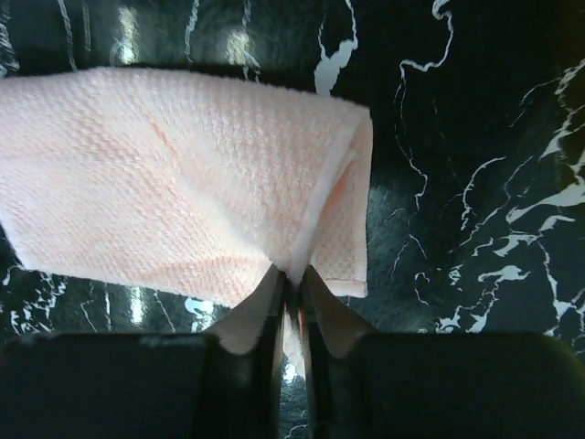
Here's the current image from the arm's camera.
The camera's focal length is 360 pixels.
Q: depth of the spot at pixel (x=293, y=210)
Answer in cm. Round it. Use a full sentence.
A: The range from the camera to the spot at pixel (x=293, y=210) is 16 centimeters.
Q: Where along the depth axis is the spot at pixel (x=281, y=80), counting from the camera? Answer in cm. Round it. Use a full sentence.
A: The camera sees the spot at pixel (x=281, y=80) at a depth of 17 centimeters.
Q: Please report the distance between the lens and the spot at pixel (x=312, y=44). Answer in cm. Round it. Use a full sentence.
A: The spot at pixel (x=312, y=44) has a depth from the camera of 16 centimeters.
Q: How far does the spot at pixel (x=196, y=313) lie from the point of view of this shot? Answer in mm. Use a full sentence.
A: From the lens, the spot at pixel (x=196, y=313) is about 263 millimeters away.
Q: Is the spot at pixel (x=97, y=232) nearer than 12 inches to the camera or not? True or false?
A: true
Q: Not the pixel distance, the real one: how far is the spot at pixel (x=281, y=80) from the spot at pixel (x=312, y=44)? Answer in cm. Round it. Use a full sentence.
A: The actual distance between the spot at pixel (x=281, y=80) and the spot at pixel (x=312, y=44) is close to 2 centimeters.
